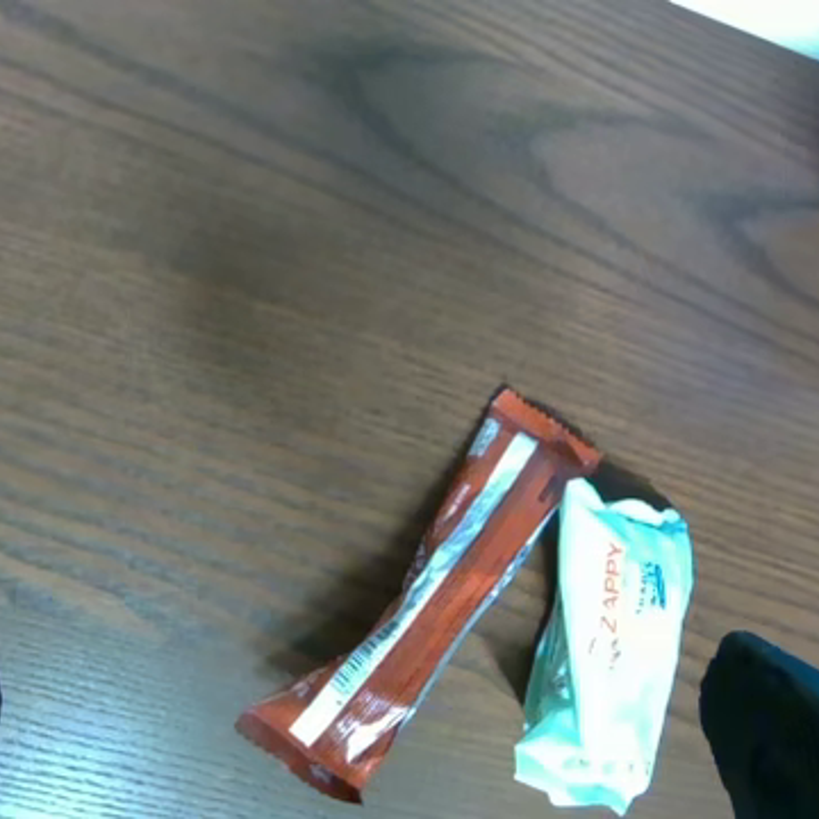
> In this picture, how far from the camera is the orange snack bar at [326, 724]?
~25.4 cm.
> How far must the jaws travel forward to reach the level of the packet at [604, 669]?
~12.6 cm.
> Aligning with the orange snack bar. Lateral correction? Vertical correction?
Left by 0.7 cm, then down by 13.6 cm.
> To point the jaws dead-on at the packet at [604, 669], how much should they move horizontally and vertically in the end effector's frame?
Right by 9.2 cm, then down by 12.8 cm.
